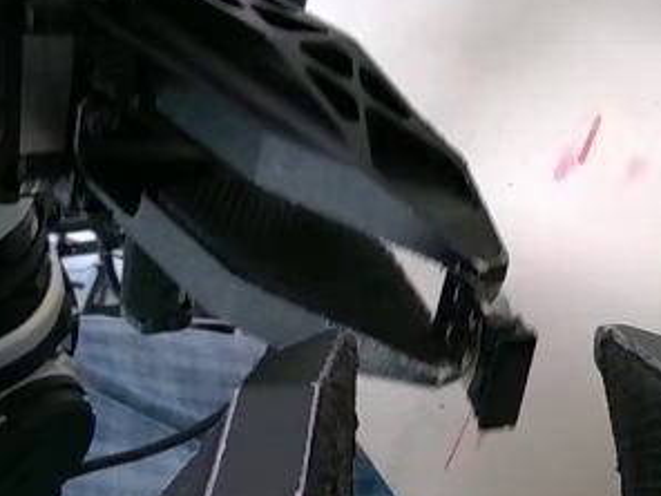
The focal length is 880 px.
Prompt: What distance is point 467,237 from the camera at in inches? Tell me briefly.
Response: Depth: 4.0 inches.

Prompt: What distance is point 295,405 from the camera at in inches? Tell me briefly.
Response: Depth: 3.0 inches.

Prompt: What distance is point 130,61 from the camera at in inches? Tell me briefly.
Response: Depth: 5.1 inches.

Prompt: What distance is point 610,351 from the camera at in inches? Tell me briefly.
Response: Depth: 4.0 inches.

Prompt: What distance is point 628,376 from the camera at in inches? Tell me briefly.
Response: Depth: 3.7 inches.

